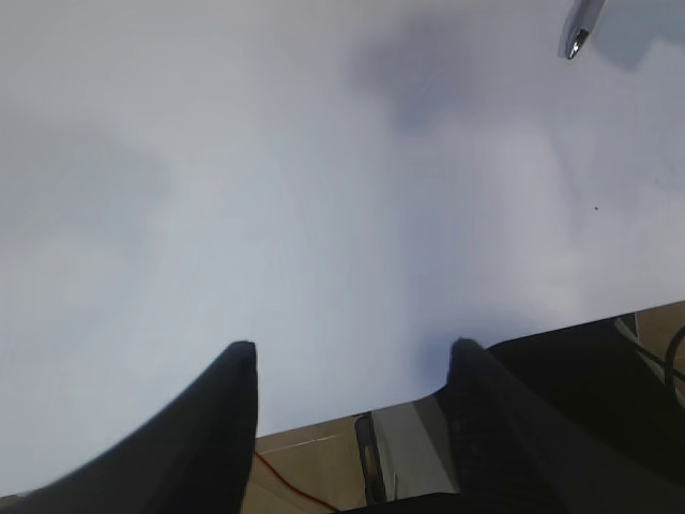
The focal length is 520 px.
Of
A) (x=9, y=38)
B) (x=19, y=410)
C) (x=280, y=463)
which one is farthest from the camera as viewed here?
(x=280, y=463)

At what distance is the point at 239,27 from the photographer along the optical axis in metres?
0.30

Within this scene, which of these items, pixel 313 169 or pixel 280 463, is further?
pixel 280 463

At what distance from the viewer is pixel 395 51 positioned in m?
0.31

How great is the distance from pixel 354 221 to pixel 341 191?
0.78 inches

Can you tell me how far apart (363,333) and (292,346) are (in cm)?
4.4

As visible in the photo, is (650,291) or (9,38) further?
(650,291)

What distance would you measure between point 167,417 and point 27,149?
0.907 ft

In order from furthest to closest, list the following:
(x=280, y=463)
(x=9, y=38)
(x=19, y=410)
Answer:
1. (x=280, y=463)
2. (x=19, y=410)
3. (x=9, y=38)

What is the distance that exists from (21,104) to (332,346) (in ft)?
0.74

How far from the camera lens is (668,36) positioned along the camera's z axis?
31.7 cm

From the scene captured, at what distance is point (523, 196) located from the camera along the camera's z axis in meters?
0.32

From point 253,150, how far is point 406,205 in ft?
0.32

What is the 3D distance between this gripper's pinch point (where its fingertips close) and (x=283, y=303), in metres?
0.20

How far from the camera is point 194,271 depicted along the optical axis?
0.32 metres

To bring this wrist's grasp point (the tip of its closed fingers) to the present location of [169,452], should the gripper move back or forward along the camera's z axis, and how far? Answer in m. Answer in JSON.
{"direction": "back", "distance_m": 0.045}

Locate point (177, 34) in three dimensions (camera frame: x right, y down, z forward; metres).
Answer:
(-0.094, -0.116, 0.301)

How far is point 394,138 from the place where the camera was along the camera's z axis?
31.4 cm

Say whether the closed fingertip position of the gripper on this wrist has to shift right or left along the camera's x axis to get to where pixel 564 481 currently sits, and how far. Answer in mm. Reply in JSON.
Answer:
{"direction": "right", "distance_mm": 26}

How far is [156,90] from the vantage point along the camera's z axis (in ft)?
1.00

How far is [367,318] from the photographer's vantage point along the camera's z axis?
325 mm

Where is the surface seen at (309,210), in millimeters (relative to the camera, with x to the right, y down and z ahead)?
(-20, -17, 316)

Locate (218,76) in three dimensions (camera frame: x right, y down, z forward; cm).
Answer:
(-7.1, -9.4, 30.5)

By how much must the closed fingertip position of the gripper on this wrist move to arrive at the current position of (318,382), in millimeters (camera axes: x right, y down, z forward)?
(-17, 58, 208)

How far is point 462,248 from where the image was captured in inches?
12.76

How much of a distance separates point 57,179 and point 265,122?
0.407 feet
